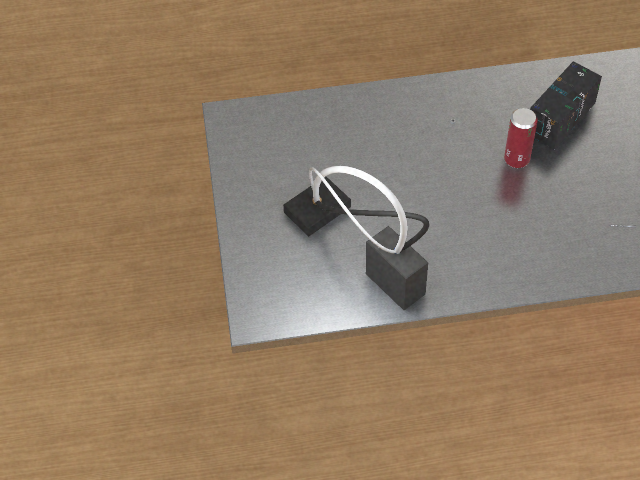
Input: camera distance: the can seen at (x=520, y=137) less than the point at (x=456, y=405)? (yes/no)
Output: Yes
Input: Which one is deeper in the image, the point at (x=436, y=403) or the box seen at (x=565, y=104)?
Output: The point at (x=436, y=403)
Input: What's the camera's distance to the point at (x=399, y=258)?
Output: 2.21 m
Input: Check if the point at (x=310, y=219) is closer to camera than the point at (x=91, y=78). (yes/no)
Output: Yes
